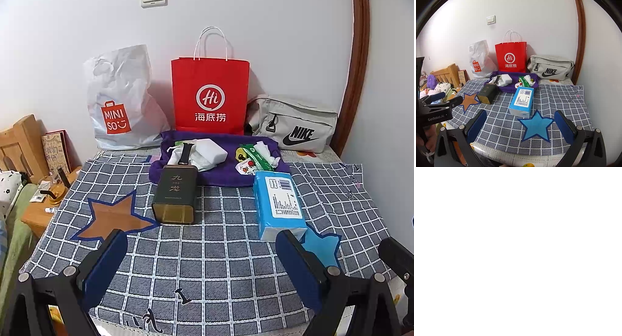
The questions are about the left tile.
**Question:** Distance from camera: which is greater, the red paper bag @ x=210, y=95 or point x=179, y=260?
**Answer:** Farther: the red paper bag @ x=210, y=95

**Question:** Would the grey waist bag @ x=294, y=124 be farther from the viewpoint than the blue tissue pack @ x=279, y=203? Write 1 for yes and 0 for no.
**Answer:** 1

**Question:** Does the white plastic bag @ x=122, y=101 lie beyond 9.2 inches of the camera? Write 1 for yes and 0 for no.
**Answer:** 1

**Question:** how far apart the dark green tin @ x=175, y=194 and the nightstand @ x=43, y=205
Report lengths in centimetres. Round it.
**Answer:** Straight line: 66 centimetres.

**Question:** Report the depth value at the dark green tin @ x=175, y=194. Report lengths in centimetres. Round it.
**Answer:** Roughly 35 centimetres from the viewpoint.

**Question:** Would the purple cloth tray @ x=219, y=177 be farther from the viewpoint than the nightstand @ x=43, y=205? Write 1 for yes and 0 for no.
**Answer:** 0

